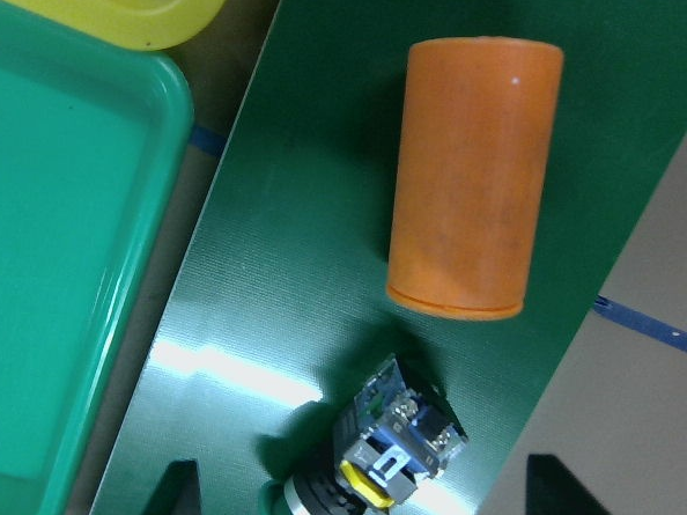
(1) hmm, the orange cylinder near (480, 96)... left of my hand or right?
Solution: right
